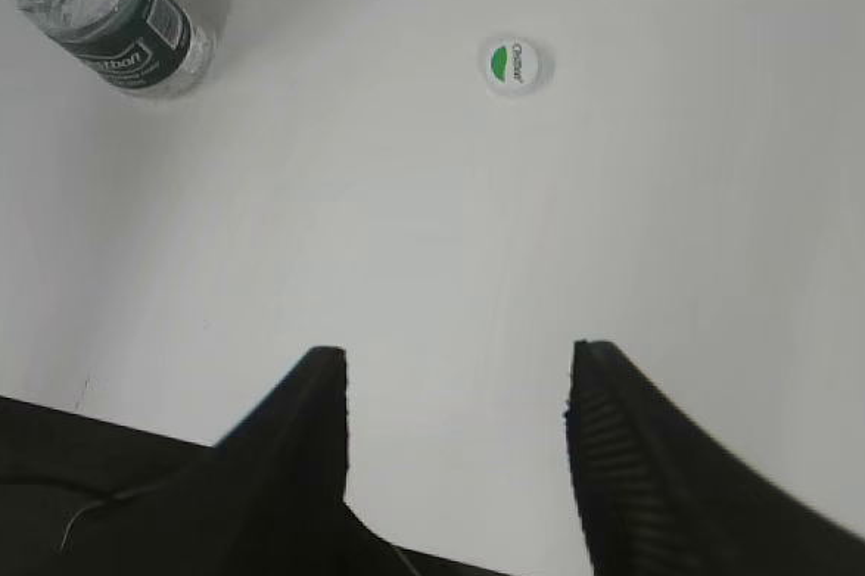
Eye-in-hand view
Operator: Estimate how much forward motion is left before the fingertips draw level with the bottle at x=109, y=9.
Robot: That'd be 256 mm.
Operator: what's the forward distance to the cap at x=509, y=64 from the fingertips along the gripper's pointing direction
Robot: Looks like 316 mm.
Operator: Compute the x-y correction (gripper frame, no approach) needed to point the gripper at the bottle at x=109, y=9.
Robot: Go 156 mm to the left and 33 mm up.
